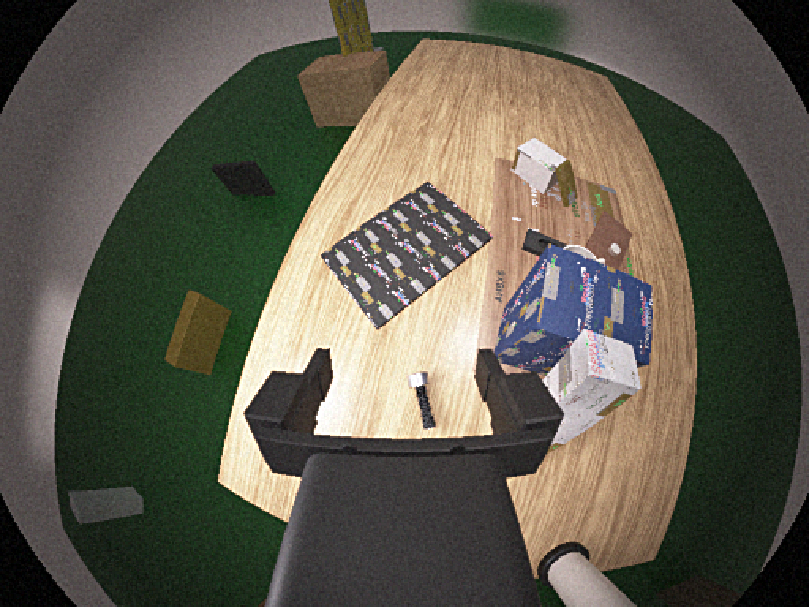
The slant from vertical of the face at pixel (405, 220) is 90°.
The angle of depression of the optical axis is 70°.
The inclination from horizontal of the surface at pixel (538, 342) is 90°.
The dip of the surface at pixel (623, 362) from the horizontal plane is 27°.
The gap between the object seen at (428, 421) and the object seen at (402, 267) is 8.5 centimeters.
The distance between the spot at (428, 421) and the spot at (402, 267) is 23.7 centimeters.
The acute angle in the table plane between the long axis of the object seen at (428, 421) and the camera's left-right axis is 77°.
